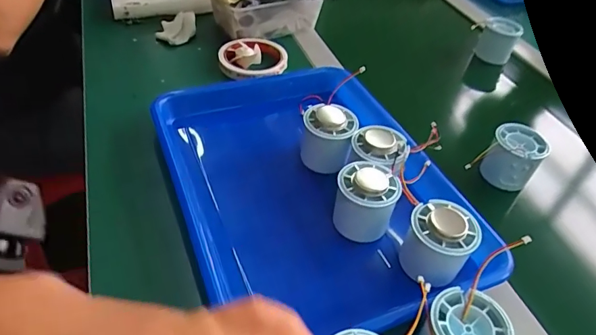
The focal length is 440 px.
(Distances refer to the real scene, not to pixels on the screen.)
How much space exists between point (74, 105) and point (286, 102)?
0.52 m

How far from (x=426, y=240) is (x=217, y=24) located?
0.48m

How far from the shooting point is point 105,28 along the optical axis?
0.67 metres

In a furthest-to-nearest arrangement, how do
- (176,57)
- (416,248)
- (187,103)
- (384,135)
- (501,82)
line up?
(501,82), (176,57), (187,103), (384,135), (416,248)

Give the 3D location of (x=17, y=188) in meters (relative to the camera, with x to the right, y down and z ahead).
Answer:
(-0.139, 0.011, 0.218)

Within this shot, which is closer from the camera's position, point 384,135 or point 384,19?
point 384,135

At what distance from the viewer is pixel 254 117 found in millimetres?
521

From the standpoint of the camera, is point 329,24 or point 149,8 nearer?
point 149,8

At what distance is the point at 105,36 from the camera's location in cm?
66.8

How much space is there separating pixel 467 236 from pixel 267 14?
418 millimetres

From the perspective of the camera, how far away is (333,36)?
1.68 m

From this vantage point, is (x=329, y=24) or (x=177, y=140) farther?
(x=329, y=24)

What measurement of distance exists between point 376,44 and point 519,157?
137.3cm

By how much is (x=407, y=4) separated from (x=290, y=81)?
47.66 inches

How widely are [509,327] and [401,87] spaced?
1.64 metres

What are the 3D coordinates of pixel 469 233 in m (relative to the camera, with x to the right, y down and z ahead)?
(0.136, 0.052, 0.350)

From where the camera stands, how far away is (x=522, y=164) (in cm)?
45.2

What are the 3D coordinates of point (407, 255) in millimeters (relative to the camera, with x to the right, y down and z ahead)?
(94, 76, 377)

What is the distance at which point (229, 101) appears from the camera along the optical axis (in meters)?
0.51

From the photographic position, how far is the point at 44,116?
832 mm

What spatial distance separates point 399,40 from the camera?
1.71m

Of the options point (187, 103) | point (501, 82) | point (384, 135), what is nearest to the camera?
point (384, 135)

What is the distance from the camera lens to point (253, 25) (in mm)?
620
